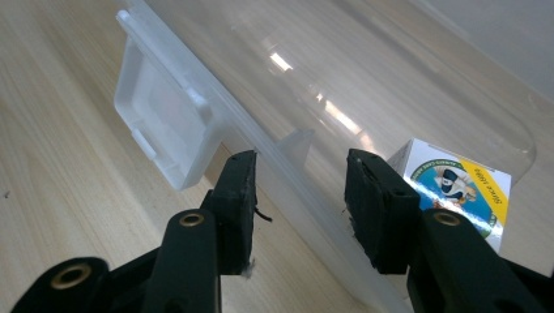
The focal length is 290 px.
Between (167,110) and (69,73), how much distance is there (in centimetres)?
18.5

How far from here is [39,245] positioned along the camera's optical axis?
0.596ft

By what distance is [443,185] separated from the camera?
0.12 meters

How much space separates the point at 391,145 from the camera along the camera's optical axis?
0.20 metres

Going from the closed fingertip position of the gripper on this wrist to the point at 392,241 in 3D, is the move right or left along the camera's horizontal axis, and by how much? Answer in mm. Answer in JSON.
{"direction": "right", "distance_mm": 23}

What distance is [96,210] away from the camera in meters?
0.19

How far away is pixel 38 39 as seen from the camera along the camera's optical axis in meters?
0.24

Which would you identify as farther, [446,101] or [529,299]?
[446,101]

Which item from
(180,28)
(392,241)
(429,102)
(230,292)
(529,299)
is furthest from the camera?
(180,28)

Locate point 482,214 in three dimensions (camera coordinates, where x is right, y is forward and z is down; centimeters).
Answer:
(8.7, 11.9, 2.5)

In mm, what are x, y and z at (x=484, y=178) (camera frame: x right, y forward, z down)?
(92, 125, 10)

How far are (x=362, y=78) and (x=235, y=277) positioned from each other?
172mm

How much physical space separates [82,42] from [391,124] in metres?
0.26

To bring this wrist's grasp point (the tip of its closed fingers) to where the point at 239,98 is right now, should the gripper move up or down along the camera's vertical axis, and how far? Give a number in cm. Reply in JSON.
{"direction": "up", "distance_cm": 5.1}

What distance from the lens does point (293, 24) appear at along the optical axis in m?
0.24

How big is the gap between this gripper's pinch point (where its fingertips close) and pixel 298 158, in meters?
0.09

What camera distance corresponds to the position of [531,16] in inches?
9.63

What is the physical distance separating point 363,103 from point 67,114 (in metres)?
0.23

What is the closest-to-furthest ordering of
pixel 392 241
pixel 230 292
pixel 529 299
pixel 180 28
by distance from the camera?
pixel 529 299 → pixel 392 241 → pixel 230 292 → pixel 180 28

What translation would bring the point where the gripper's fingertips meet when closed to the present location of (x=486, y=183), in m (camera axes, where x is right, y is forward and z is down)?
(0.083, 0.011, 0.005)

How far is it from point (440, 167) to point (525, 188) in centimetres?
11.8

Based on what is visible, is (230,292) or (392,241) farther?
(230,292)

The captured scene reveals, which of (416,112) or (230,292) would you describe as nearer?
(230,292)

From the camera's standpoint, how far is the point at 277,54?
23.3 centimetres

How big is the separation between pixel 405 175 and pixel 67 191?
0.701 feet

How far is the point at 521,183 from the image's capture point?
0.634 ft

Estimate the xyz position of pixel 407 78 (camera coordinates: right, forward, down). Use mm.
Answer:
(103, 224, -61)
